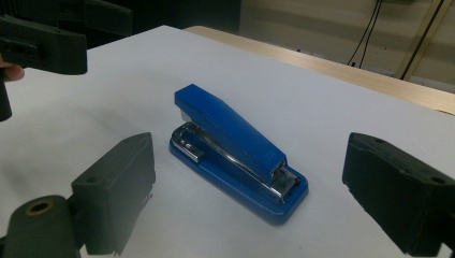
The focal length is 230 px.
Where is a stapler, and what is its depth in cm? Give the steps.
Position in the image: (217, 143)
Edge pixels: (183, 116), (299, 203)
Size in pixels = √((299 − 183)² + (203 − 116)²) = 145 px
True size ≈ 12.8 cm
Distance from the camera = focal length × true size ÷ size in pixels = 230 × 12.8 ÷ 145 = 20.3 cm
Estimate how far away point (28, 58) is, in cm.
11.9
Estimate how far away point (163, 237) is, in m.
0.167
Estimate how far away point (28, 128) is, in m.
0.267
